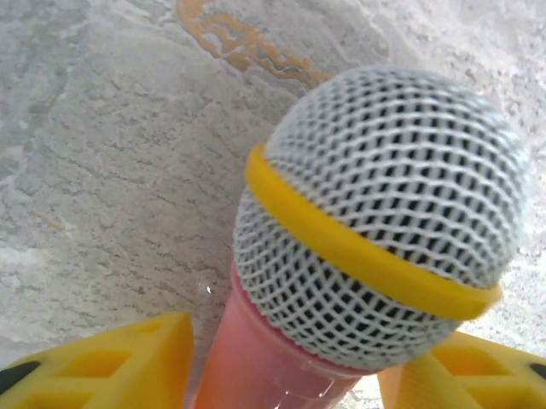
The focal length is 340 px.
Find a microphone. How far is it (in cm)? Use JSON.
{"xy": [378, 232], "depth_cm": 5.0}
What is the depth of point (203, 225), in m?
0.093
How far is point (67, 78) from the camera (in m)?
0.079
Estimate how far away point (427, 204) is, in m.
0.049
